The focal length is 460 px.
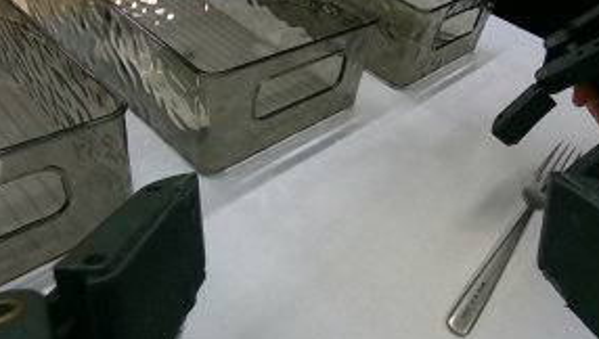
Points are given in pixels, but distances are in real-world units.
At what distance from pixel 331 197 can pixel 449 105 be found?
17.0 cm

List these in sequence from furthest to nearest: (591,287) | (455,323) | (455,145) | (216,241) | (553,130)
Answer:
(553,130) → (455,145) → (216,241) → (455,323) → (591,287)

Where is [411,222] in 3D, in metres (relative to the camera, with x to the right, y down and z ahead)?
(0.073, 0.035, 0.291)

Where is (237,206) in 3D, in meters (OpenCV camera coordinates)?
(-0.037, 0.022, 0.282)

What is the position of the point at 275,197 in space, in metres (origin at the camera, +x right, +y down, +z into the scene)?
(-0.015, 0.018, 0.291)

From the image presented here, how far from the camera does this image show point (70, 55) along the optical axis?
0.784ft

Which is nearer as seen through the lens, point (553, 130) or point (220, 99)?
point (220, 99)

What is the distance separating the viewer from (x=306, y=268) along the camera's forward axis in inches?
10.07

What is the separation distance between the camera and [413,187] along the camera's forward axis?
0.316 meters

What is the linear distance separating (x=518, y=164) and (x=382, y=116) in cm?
11.6

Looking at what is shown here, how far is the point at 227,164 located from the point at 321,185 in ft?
0.207

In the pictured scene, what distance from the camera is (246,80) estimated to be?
26.1 centimetres

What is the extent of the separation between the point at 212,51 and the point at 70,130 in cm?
22.3

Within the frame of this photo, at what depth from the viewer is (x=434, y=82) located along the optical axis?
426 mm

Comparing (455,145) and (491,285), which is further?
(455,145)

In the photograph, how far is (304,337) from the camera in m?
0.226

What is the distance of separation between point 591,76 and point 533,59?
0.261 meters

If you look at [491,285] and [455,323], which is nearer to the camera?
[455,323]

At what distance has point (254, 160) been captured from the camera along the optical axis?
1.028ft

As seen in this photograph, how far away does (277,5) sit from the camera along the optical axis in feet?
1.305

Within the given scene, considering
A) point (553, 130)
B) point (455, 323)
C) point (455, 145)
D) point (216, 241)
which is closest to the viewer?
point (455, 323)

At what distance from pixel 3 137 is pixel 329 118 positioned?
0.218 m

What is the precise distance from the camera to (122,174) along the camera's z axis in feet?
0.768
